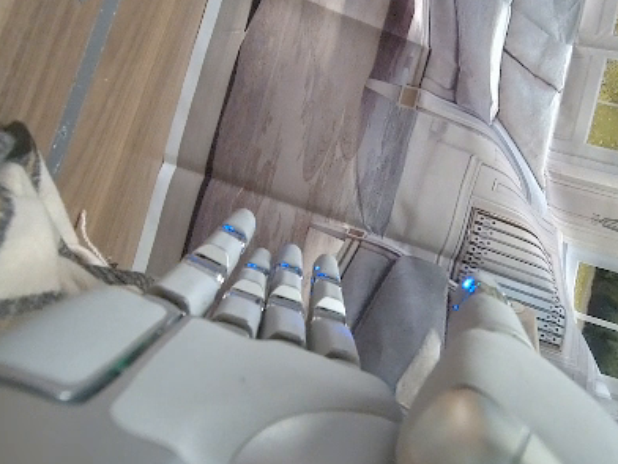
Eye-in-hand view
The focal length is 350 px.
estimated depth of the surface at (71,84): 25.5 cm
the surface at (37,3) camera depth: 20.9 cm
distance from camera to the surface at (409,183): 46.2 cm
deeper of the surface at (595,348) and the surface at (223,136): the surface at (595,348)
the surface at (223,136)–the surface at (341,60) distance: 18.0 cm
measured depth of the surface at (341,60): 47.3 cm
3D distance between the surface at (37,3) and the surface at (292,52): 30.8 cm
